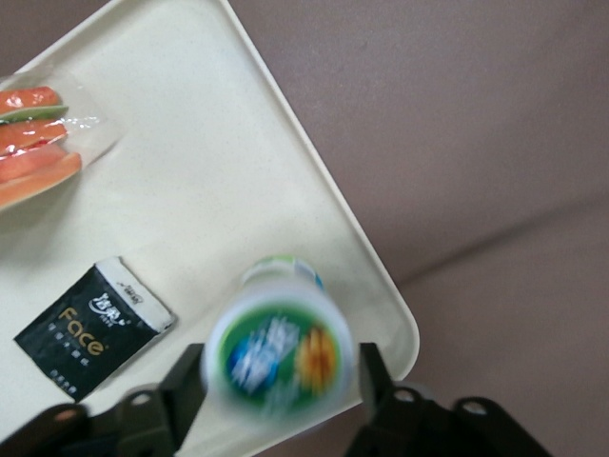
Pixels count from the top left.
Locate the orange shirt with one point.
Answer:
I can't spot any orange shirt.
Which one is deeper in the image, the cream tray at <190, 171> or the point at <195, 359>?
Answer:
The cream tray at <190, 171> is further away.
